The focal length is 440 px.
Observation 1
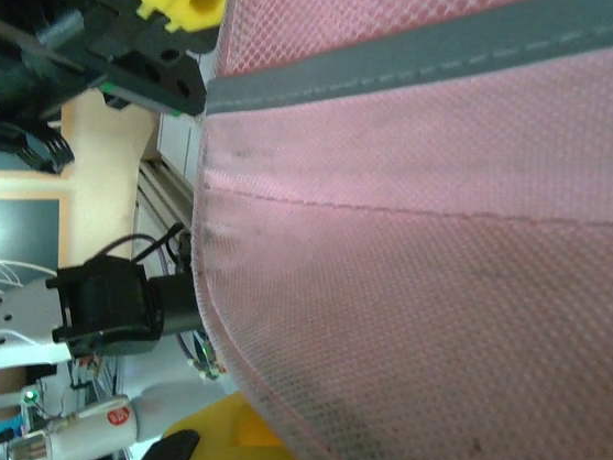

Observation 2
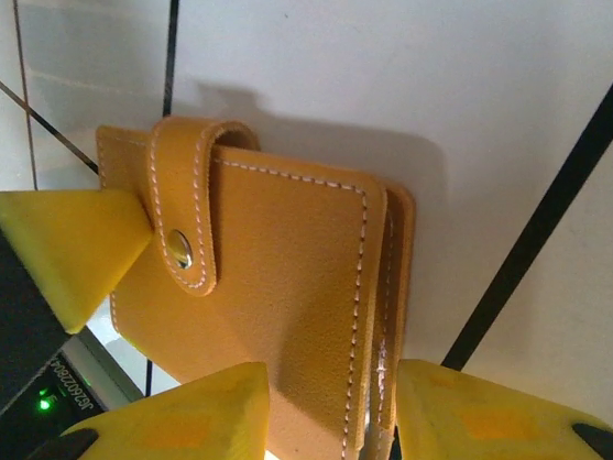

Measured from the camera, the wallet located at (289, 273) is 9cm away.
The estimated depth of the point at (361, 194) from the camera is 8cm.
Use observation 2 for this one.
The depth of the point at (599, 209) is 6cm.
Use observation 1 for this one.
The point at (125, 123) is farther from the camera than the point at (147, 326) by 24cm.
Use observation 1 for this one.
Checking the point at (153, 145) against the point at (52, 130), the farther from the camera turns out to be the point at (153, 145).
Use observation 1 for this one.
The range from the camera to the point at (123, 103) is 16cm.
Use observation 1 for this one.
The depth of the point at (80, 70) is 14cm.
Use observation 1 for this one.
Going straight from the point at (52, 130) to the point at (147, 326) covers 29cm.
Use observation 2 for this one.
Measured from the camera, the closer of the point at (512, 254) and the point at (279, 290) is the point at (512, 254).
